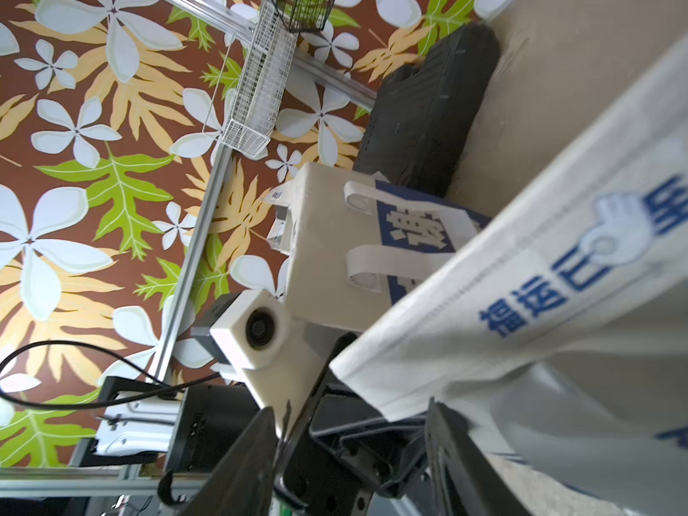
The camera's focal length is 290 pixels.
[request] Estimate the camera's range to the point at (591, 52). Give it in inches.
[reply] 13.1 inches
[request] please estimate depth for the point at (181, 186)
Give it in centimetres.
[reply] 69.6 centimetres
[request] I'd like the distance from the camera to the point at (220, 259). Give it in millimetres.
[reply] 730 millimetres
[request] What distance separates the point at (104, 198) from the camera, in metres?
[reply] 0.641 metres
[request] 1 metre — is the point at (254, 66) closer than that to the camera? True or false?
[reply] true
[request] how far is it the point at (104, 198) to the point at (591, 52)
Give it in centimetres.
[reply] 87.7 centimetres
